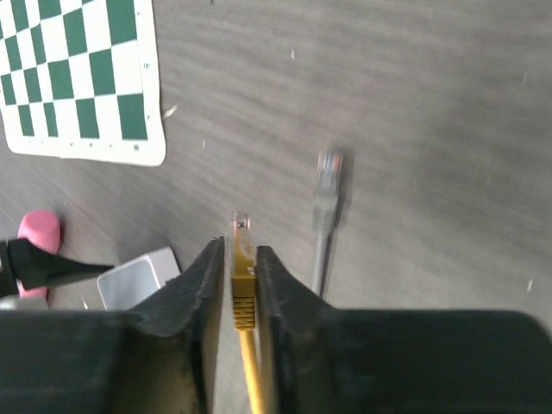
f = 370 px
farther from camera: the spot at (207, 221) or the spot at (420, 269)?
The spot at (207, 221).
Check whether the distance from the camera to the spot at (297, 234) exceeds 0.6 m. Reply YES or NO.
NO.
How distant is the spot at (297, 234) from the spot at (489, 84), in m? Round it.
0.12 m.
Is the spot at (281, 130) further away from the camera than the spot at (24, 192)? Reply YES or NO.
NO.
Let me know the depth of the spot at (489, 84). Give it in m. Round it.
0.15 m.
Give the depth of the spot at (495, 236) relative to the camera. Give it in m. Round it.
0.16 m.
